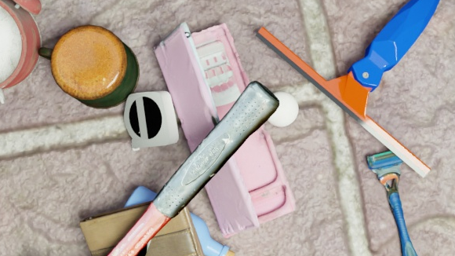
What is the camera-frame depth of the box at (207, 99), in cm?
78.4
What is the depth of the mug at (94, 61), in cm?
79.7
